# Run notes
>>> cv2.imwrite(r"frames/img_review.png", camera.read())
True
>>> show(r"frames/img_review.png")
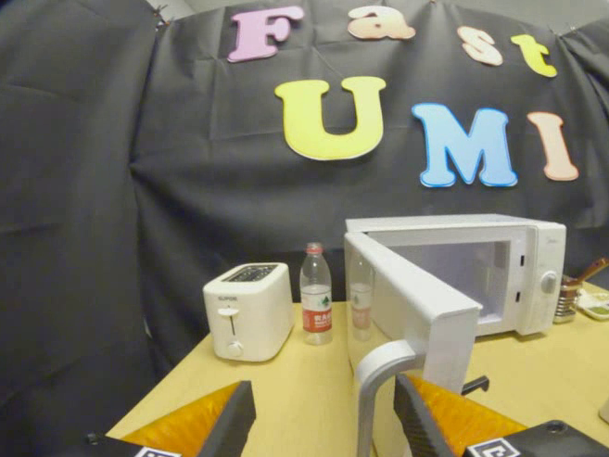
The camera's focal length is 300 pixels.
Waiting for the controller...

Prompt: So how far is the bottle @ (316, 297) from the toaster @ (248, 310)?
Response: It comes to 15.3 centimeters.

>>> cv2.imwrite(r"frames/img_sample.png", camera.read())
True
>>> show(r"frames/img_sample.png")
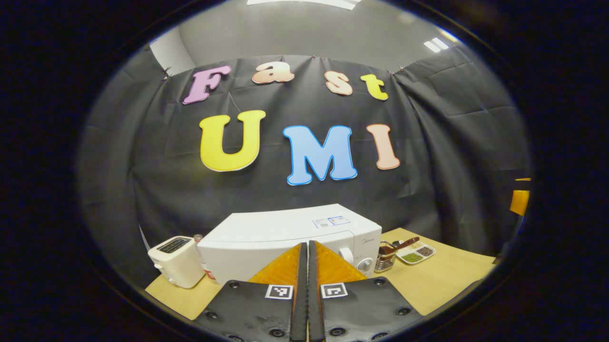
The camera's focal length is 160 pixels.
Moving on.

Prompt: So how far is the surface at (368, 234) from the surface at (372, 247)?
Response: Around 5.0 centimeters, point to point.

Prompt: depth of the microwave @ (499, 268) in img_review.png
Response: Maybe 49.8 centimeters.

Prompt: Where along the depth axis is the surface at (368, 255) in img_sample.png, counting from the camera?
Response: Its depth is about 30.2 centimeters.

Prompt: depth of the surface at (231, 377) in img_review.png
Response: 46.3 centimeters, roughly.

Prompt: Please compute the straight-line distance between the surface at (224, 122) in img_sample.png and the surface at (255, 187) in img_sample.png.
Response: Around 39.5 centimeters.

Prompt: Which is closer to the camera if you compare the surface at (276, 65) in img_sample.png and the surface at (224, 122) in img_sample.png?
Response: Pretty sure it's the surface at (224, 122) in img_sample.png.

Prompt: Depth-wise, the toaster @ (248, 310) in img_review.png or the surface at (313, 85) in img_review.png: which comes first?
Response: The nearer one is the toaster @ (248, 310) in img_review.png.

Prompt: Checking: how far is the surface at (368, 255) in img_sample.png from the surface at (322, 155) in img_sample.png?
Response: Roughly 53.9 centimeters.

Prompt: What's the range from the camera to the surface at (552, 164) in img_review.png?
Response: 78.1 centimeters from the camera.

